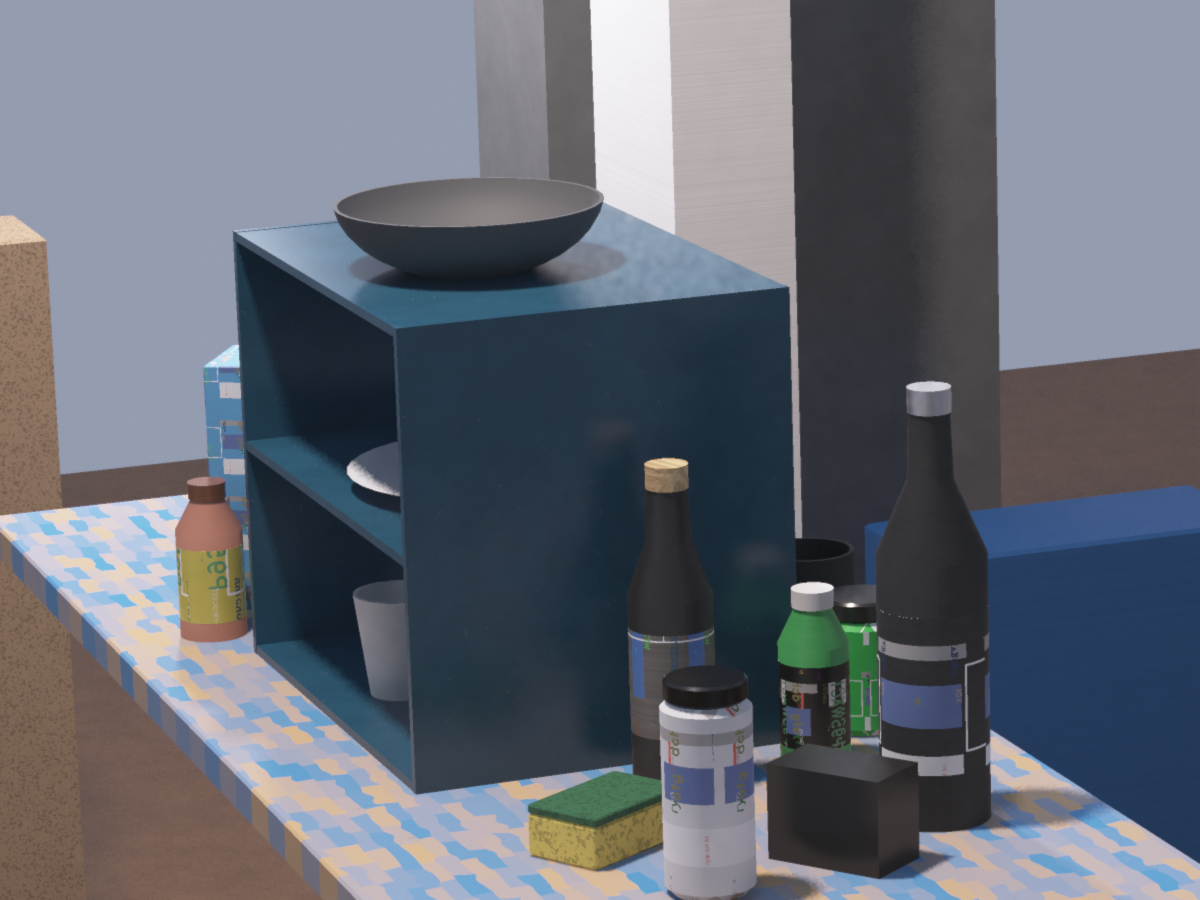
Q1. How far from the camera would you say the sponge at <598, 821> is?
a: 2.1 m b: 3.2 m
A1. b

Q2. For this image, determine the depth of the block at <843, 810>.
a: 6.3 m b: 12.6 m c: 3.1 m
A2. c

Q3. How far off is the bowl at <469, 202> from whoever took this picture?
a: 3.5 m b: 2.1 m
A3. a

Q4. Guess how far the jar at <707, 783> is from the lens.
a: 3.1 m b: 4.5 m
A4. a

Q5. Depth order question: does the spot at <154, 731> come after the spot at <958, 716> going away from the camera?
a: No b: Yes
A5. b

Q6. the depth at the spot at <430, 794>?
a: 0.7 m b: 1.5 m c: 3.3 m d: 0.3 m
A6. c

